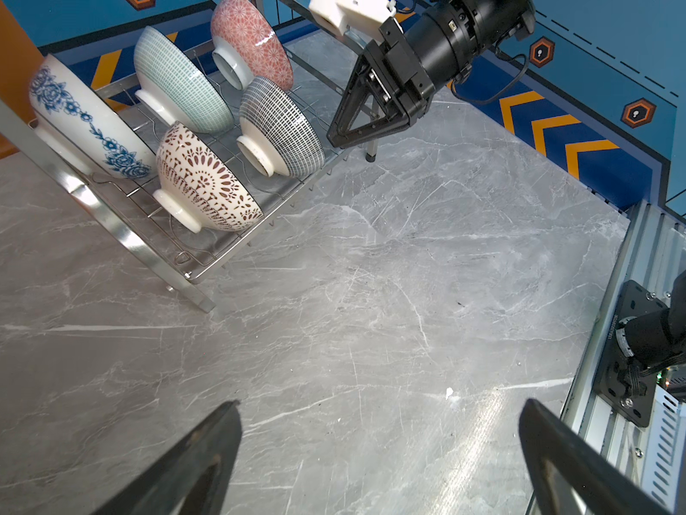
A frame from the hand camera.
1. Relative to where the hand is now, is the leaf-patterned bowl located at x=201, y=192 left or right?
left
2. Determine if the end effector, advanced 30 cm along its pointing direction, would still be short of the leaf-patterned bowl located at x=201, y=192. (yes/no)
no
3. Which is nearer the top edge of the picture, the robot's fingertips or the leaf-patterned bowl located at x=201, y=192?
the leaf-patterned bowl located at x=201, y=192
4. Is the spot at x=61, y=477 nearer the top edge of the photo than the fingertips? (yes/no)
no
